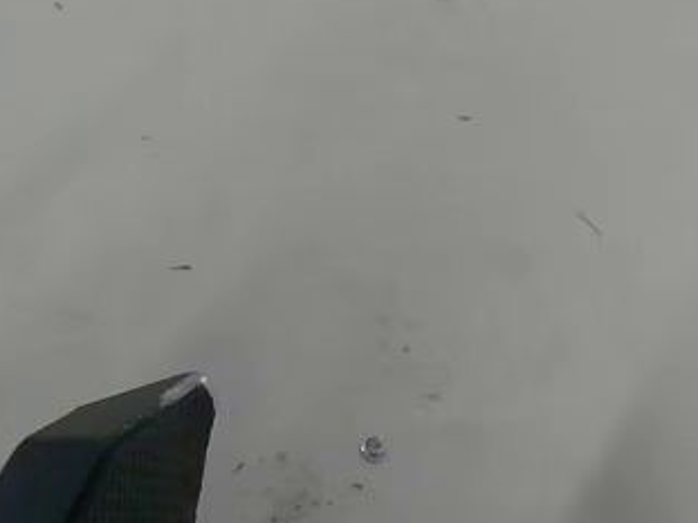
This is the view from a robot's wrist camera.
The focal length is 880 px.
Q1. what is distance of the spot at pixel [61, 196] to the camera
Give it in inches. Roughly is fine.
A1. Roughly 5in.

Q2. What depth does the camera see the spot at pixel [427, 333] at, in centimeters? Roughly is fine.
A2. Roughly 13cm.

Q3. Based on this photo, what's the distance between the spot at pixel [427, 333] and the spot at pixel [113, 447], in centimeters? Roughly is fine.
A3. Roughly 7cm.

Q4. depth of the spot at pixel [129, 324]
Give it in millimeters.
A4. Roughly 128mm.

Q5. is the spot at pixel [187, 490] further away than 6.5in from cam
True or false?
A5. False.

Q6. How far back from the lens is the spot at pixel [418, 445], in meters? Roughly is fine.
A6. Roughly 0.12m.

